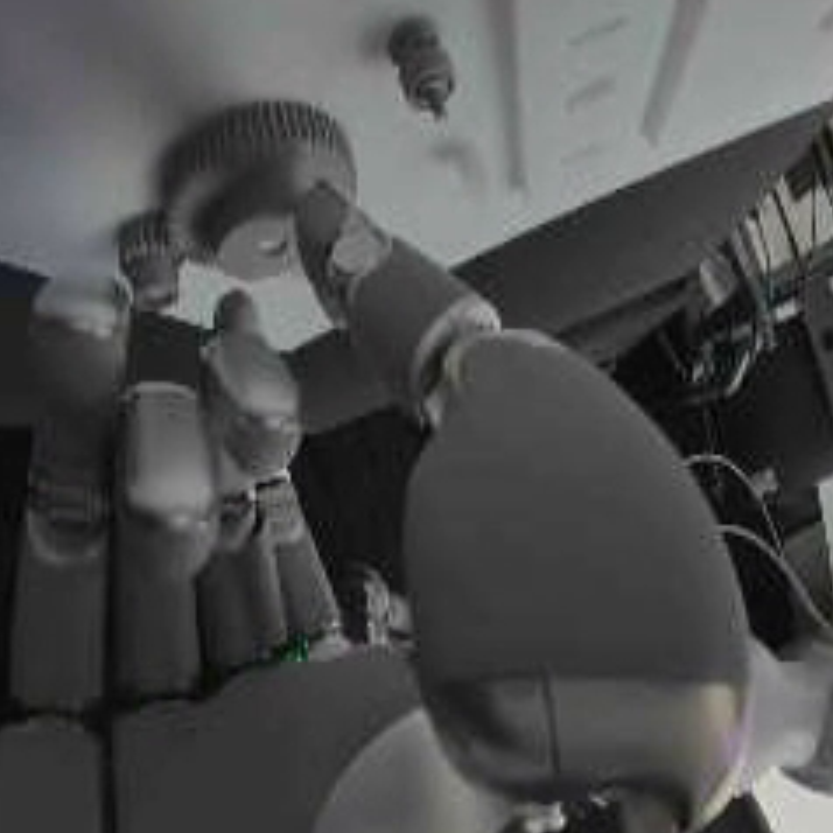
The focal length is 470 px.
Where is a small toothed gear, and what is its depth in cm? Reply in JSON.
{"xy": [232, 187], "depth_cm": 12.1}
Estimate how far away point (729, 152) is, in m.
0.222
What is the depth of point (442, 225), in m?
0.212
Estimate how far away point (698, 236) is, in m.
0.378
